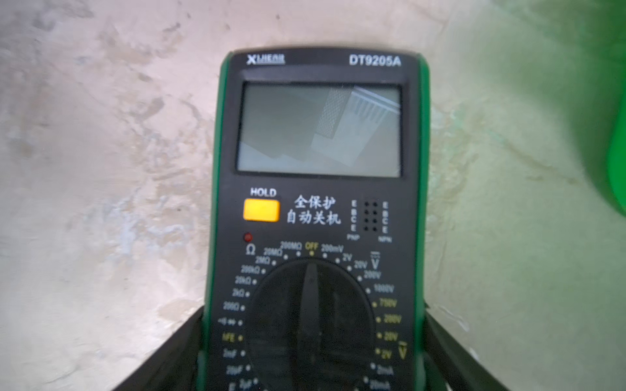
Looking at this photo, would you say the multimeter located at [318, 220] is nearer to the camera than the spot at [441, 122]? Yes.
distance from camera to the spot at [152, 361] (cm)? 6.5
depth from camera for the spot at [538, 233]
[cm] 10.7
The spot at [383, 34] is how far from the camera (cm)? 13.0
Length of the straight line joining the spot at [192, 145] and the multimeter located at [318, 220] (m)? 0.105
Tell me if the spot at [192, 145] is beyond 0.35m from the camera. No.
